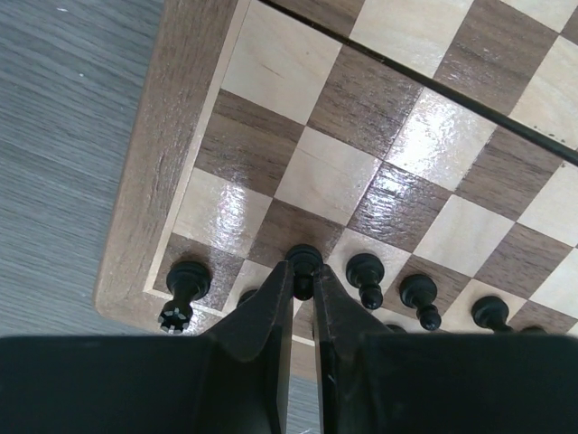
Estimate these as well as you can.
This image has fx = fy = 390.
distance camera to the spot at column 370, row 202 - 15 centimetres.
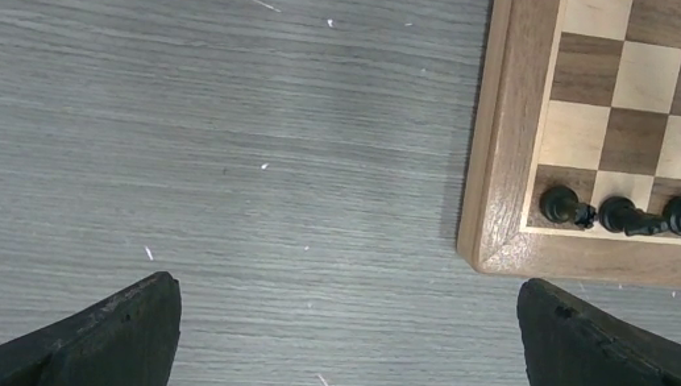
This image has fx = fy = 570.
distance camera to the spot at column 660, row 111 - 26 centimetres.
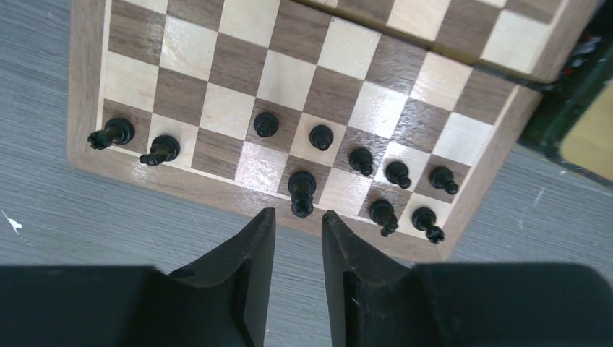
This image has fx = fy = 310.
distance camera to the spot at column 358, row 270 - 8 centimetres.
